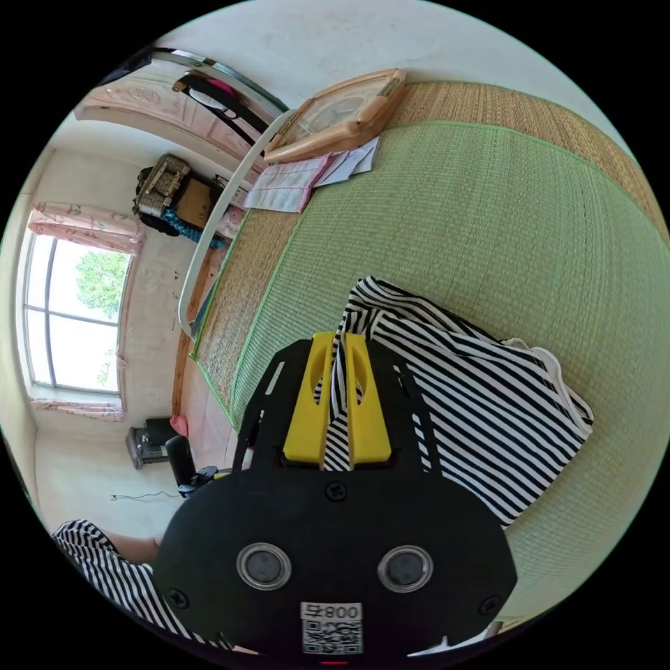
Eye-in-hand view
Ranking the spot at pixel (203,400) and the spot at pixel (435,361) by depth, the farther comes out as the spot at pixel (203,400).
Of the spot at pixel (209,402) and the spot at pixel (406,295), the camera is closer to the spot at pixel (406,295).
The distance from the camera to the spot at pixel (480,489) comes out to 165 mm.
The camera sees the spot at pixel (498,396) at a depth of 179 mm.
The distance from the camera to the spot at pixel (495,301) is 195 mm.
